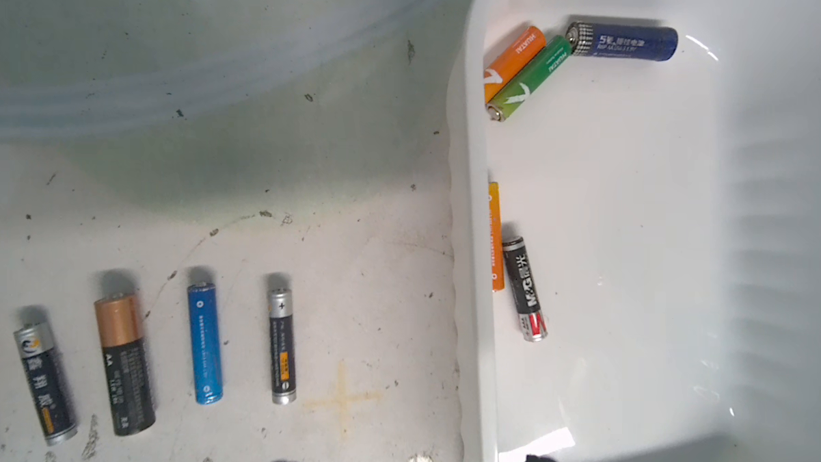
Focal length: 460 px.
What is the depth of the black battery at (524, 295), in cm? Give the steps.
Actual size ≈ 4.3 cm
Edges: (510, 238), (536, 341)
Size in the image = √((536 − 510)² + (341 − 238)²) = 106 px
Distance = focal length × actual size / size in the image = 460 × 4.3 / 106 = 18.7 cm
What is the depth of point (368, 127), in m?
0.193
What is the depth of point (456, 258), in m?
0.186
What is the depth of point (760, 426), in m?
0.213
